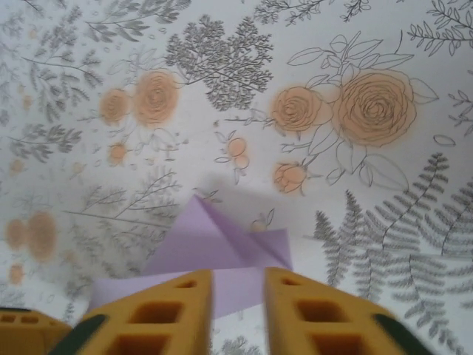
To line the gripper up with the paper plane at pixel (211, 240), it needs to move 16 mm left.
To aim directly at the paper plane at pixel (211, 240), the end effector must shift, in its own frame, down.
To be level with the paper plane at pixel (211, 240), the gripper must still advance 72 mm.
